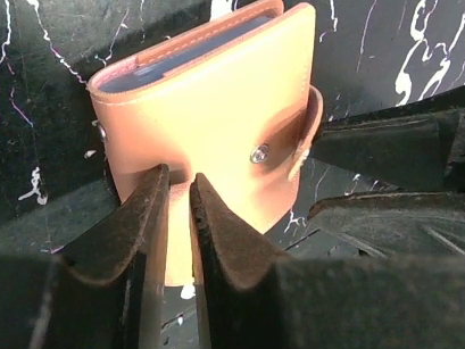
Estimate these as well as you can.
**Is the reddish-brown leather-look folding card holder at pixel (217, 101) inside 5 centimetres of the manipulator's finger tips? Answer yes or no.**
yes

